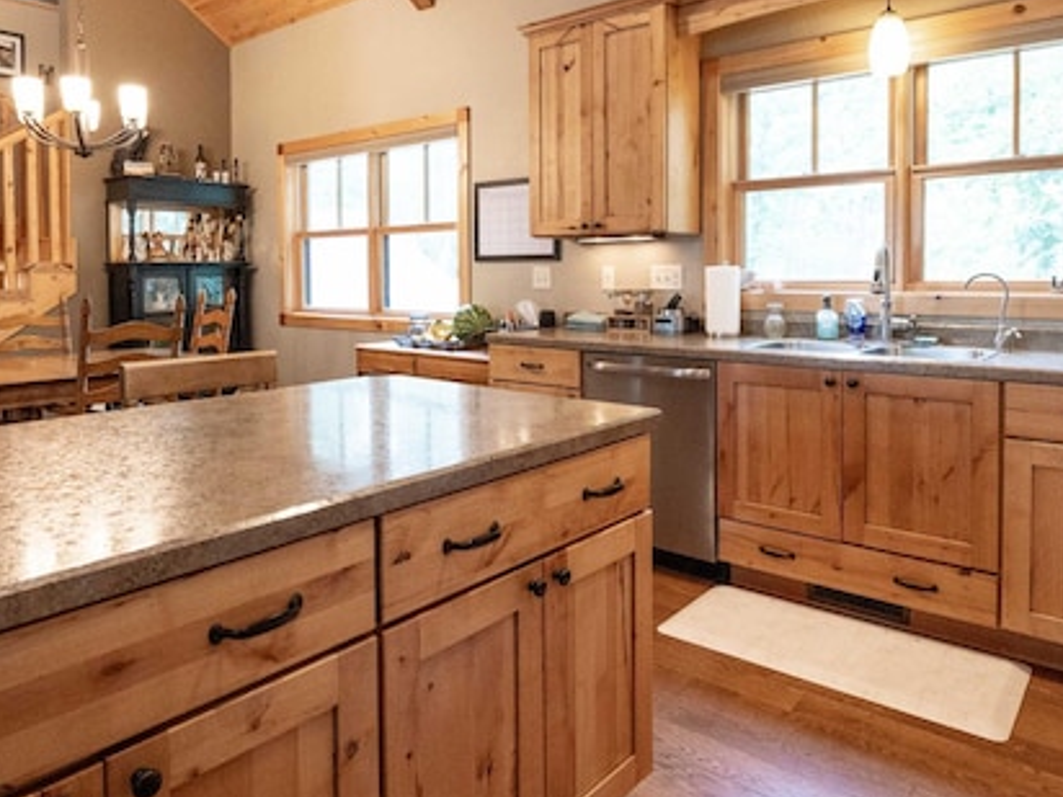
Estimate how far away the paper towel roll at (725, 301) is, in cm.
358.0
